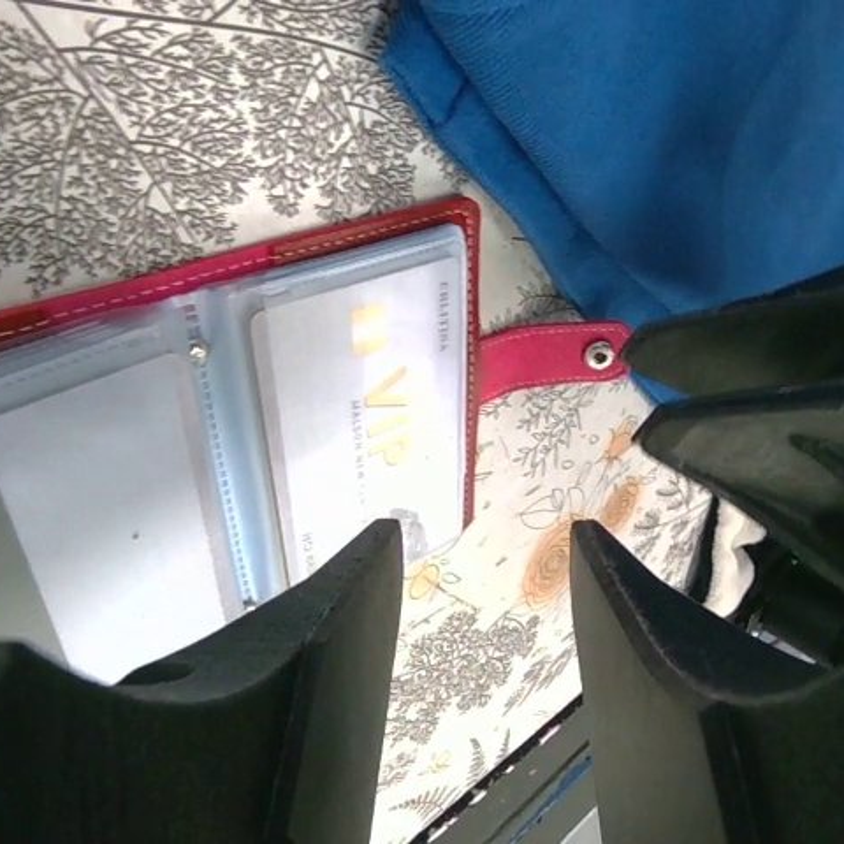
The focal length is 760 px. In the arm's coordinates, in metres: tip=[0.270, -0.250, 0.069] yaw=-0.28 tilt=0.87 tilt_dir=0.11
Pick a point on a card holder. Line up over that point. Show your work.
Card holder: pixel (74, 493)
Spot straight below the gripper: (329, 428)
Error right in the image ~ -0.055 m
Error up in the image ~ 0.010 m (measured parallel to the ground, though from here the point appears below the landing spot)
Image right, in the arm's axes = (cos(yaw), sin(yaw)) = (cos(-0.28), sin(-0.28)) = (0.961, -0.276)
Image up, in the arm's axes = (-sin(yaw), cos(yaw)) = (0.276, 0.961)
Move = error right * image right + error up * image up = -0.055 * (0.961, -0.276) + 0.010 * (0.276, 0.961) = (-0.050, 0.025) m
Target = tip + move = (0.270, -0.250) + (-0.050, 0.025) = (0.220, -0.225) m
Distance to move = sqrt((-0.050)**2 + 0.025**2) = 0.056 m
Lined up before moving (within 0.02 m)? 0.056 >= 0.02, so no
